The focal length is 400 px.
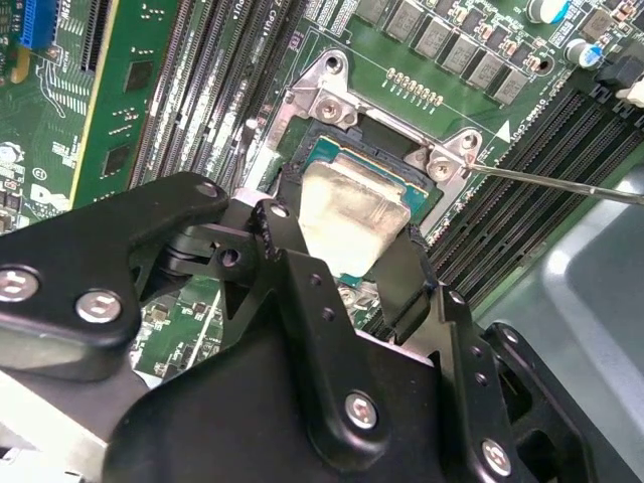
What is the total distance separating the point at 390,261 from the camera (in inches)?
5.84

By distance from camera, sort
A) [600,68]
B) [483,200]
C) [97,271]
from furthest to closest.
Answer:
[483,200] > [600,68] > [97,271]

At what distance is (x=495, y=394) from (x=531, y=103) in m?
0.103

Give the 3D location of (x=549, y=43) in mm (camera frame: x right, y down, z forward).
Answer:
(73, -63, 126)

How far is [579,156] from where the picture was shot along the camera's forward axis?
5.70 inches

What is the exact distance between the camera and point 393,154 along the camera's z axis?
14.7cm

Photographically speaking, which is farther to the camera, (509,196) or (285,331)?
(509,196)

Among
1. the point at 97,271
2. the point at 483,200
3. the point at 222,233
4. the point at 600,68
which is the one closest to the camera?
the point at 97,271

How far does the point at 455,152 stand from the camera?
14.3cm

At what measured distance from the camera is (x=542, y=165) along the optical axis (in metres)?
0.146

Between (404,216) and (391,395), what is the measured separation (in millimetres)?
80

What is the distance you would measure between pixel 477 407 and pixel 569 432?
29 millimetres

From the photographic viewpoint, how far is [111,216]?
0.079 m

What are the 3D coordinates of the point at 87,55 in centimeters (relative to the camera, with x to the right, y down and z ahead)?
(-7.1, -5.6, 12.1)

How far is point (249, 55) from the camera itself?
5.04 inches

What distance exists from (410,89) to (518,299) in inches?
4.23

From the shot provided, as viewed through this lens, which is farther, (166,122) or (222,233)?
(166,122)

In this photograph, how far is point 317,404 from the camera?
0.201ft

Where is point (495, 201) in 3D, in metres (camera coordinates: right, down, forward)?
(0.069, -0.015, 0.157)

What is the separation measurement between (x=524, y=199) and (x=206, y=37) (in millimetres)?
129

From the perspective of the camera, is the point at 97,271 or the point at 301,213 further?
the point at 301,213

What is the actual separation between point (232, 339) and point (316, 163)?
66 mm

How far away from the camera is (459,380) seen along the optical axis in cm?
8.1
